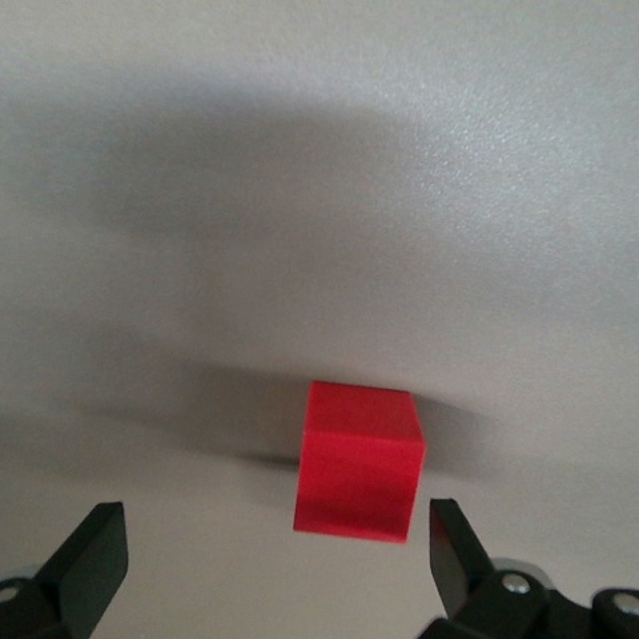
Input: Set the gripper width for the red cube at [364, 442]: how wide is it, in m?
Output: 0.034 metres
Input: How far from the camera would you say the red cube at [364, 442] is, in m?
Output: 0.143 metres
